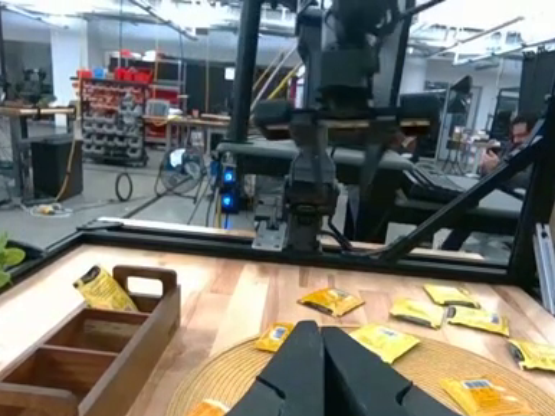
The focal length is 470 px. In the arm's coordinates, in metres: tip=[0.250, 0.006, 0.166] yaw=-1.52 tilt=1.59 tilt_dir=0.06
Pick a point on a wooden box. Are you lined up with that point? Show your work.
Wooden box: at (59, 396)
Going straight down, the gripper lands: below the picture
Error right in the picture ≈ -0.143 m
Error up in the picture ≈ 0.155 m
Picture right, in the arm's axes = (cos(yaw), sin(yaw)) = (cos(-1.52), sin(-1.52)) = (0.051, -0.999)
Picture up, in the arm's axes = (-sin(yaw), cos(yaw)) = (0.999, 0.051)
Move = error right × picture right + error up × picture up = -0.143 × (0.051, -0.999) + 0.155 × (0.999, 0.051) = (0.148, 0.151) m
New position = tip + move = (0.250, 0.006) + (0.148, 0.151) = (0.398, 0.157) m
Length of the move = √(0.148² + 0.151²) = 0.211 m
Lined up (within 0.02 m)? 0.211 ≥ 0.02, so no
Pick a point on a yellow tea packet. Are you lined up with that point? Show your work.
Yellow tea packet: at (491, 405)
Going straight down, the gripper lands: below the picture
Error right in the picture ≈ 0.207 m
Error up in the picture ≈ 0.282 m
Picture right, in the arm's axes = (cos(yaw), sin(yaw)) = (cos(-1.52), sin(-1.52)) = (0.051, -0.999)
Picture up, in the arm's axes = (-sin(yaw), cos(yaw)) = (0.999, 0.051)
Move = error right × picture right + error up × picture up = 0.207 × (0.051, -0.999) + 0.282 × (0.999, 0.051) = (0.292, -0.192) m
New position = tip + move = (0.250, 0.006) + (0.292, -0.192) = (0.542, -0.186) m
Length of the move = √(0.292² + (-0.192)²) = 0.349 m
Lined up (within 0.02 m)? 0.349 ≥ 0.02, so no
